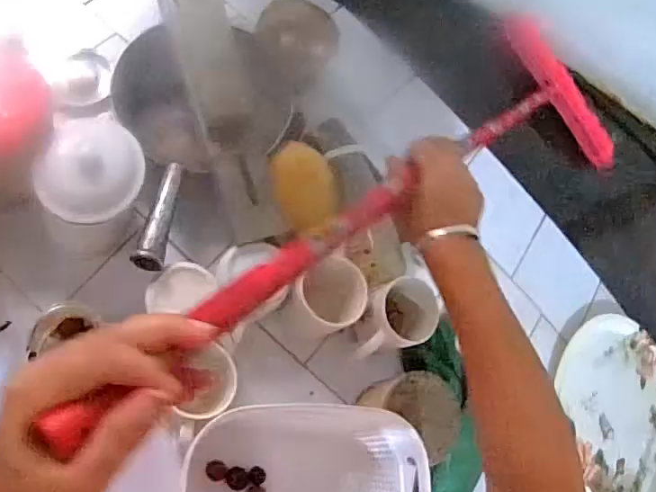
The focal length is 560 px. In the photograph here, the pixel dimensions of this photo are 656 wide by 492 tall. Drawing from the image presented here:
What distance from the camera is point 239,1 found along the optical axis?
71.0cm

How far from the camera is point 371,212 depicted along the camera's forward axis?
395 mm

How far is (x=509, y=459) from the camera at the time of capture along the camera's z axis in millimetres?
343

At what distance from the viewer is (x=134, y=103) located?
566mm

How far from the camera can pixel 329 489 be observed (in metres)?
0.56

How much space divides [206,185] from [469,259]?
29.5 cm

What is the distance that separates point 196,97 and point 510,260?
0.48 meters

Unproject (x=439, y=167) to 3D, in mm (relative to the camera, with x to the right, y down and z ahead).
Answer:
(91, -65, 447)

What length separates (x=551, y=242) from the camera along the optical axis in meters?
0.81

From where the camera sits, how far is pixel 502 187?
79.9 centimetres

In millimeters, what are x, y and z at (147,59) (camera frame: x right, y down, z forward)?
(-200, -214, 576)

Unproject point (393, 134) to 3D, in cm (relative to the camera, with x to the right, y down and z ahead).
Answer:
(8.5, -14.6, 71.0)

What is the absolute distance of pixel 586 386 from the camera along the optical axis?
74.0cm

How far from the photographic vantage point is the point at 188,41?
0.56 meters
